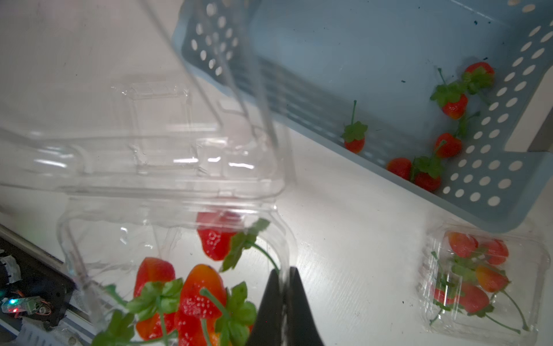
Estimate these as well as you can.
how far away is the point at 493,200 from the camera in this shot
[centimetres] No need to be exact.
15 centimetres

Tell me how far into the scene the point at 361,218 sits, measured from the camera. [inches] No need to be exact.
9 inches

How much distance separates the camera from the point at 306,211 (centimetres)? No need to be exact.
24 centimetres

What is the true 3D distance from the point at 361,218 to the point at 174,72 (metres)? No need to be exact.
0.29 metres

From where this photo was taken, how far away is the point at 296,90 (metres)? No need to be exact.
0.23 metres

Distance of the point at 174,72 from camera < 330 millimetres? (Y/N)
Y

